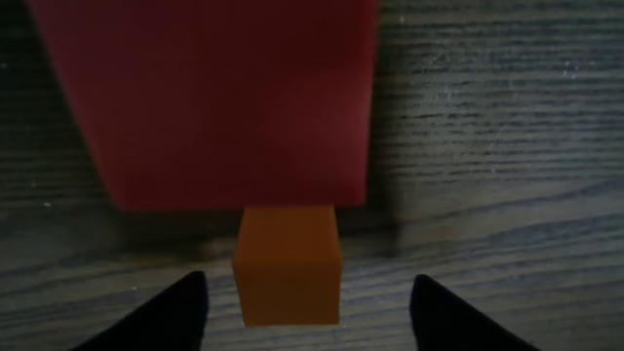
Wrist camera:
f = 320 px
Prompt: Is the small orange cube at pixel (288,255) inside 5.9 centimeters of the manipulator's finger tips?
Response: yes

